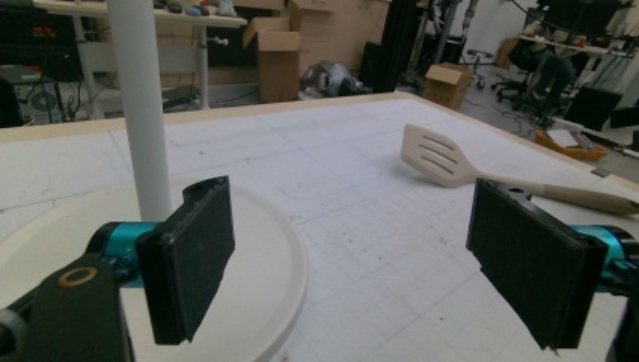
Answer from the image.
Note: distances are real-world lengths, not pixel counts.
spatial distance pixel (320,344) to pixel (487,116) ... 3.220 m
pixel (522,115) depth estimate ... 3.165 m
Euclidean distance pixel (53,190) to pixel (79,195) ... 0.024 m
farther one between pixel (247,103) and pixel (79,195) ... Pixel (247,103)
